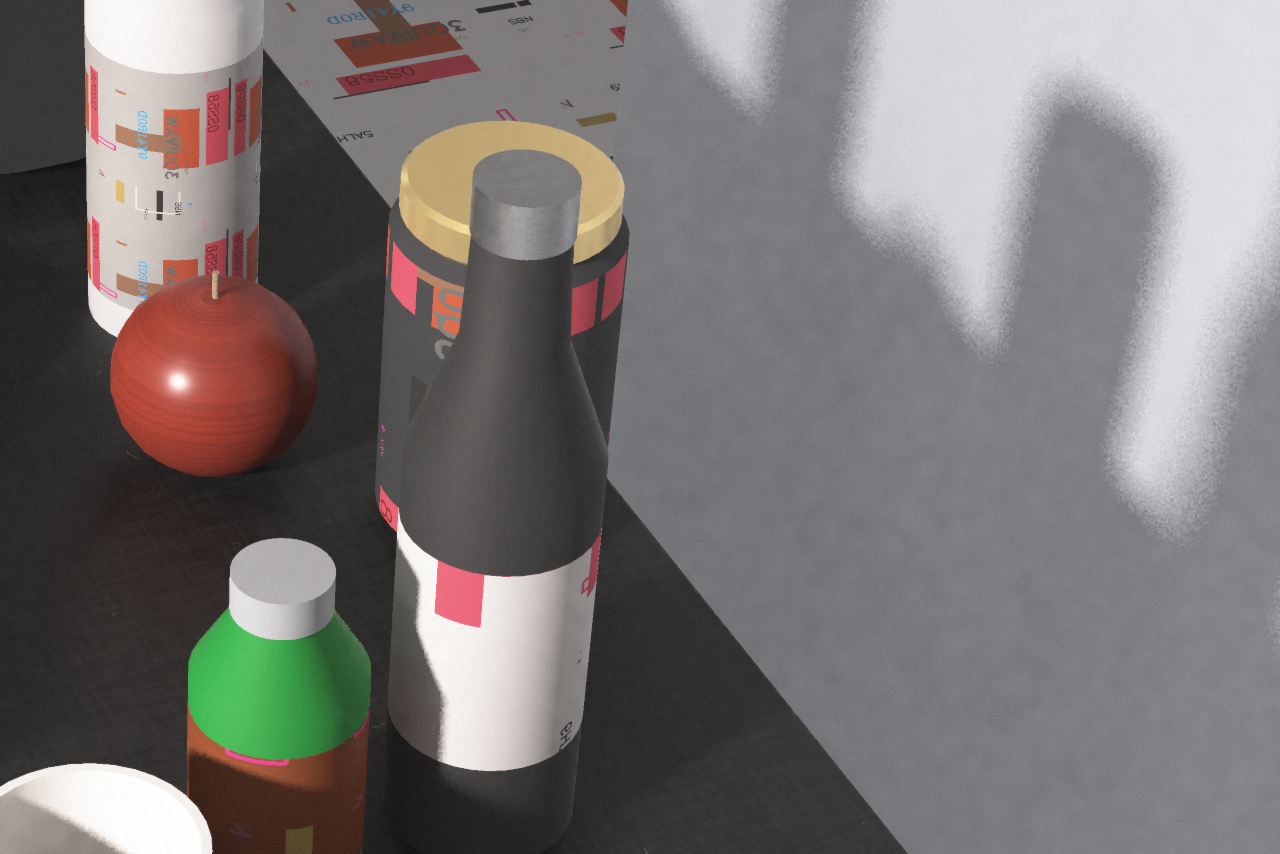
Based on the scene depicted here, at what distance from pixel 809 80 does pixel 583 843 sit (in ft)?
2.225

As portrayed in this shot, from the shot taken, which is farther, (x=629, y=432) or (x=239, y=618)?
(x=629, y=432)

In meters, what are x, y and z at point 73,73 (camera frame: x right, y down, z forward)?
(-0.234, -0.146, 1.368)

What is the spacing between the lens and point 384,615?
111.1 cm

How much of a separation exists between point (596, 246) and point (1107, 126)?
1.327 ft

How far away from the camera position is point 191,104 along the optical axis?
1.163 metres

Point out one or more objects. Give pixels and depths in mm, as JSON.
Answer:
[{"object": "bottle", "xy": [280, 710], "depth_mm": 938}]

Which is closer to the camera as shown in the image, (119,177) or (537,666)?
(537,666)

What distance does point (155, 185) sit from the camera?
1.181 metres

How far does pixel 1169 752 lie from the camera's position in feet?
4.819

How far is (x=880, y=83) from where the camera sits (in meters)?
1.569

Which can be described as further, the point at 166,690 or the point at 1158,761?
the point at 1158,761

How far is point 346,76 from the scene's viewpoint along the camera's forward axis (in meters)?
3.109

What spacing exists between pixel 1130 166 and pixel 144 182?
44.2cm

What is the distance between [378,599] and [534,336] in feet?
0.731

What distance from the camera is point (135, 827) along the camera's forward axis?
0.930m

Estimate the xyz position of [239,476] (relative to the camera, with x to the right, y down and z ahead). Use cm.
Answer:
(-14.1, 1.7, 116.5)

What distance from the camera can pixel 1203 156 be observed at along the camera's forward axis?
4.433ft
